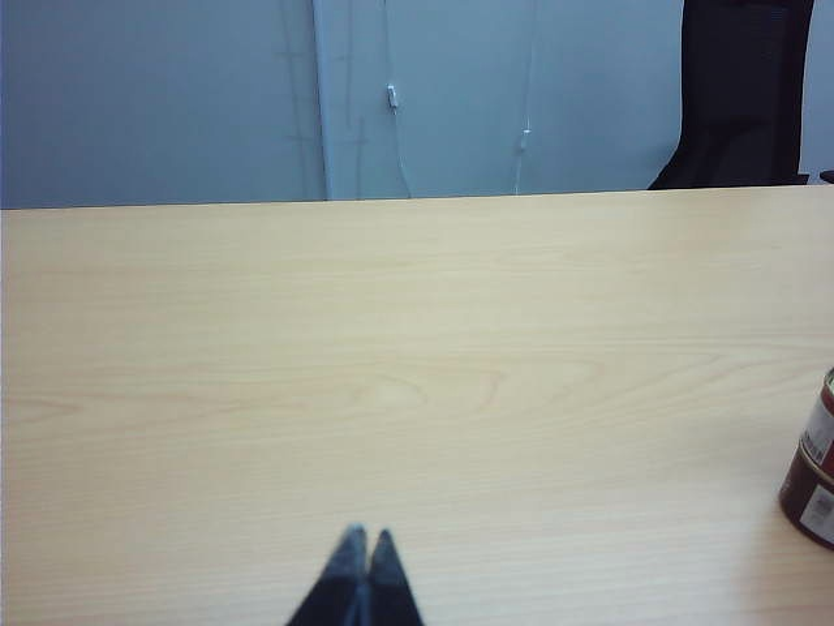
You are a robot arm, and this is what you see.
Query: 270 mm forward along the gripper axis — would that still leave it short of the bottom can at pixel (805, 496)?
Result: No.
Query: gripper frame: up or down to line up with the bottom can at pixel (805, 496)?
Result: down
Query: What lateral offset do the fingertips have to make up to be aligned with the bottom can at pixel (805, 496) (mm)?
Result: right: 189
